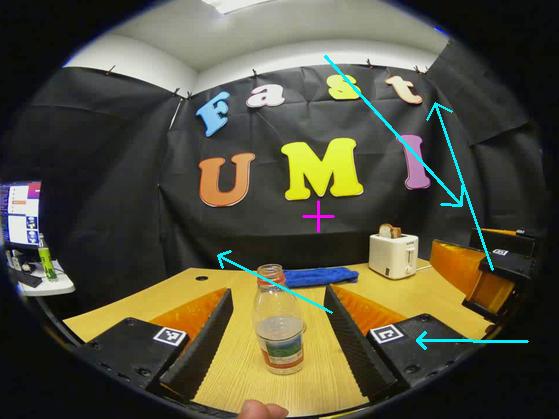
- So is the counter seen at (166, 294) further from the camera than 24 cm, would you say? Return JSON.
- {"value": true}
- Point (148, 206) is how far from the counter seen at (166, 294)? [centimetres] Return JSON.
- {"value_cm": 56.4}
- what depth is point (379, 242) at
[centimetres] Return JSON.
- {"value_cm": 59.3}
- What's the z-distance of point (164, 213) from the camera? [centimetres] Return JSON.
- {"value_cm": 85.2}
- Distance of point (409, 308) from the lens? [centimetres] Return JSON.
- {"value_cm": 31.6}
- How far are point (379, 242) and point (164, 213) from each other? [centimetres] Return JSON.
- {"value_cm": 100.3}
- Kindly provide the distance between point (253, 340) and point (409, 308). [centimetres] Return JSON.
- {"value_cm": 38.0}
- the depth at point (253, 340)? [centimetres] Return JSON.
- {"value_cm": 27.8}
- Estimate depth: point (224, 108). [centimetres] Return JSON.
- {"value_cm": 96.3}
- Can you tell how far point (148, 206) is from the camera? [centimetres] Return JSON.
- {"value_cm": 79.5}
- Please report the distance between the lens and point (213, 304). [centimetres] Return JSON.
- {"value_cm": 10.3}
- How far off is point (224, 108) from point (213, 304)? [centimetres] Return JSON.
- {"value_cm": 120.2}
